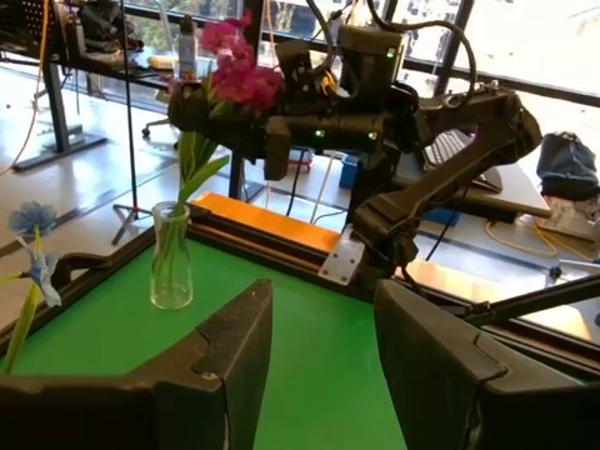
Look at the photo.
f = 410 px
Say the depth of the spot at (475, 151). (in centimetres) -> about 59.5 centimetres
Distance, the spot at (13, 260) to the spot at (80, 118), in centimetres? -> about 200.2 centimetres
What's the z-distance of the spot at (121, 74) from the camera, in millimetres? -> about 1993 millimetres
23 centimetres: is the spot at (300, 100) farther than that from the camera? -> yep
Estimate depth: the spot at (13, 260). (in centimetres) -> about 186.1 centimetres
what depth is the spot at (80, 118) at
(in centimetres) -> about 344.5 centimetres
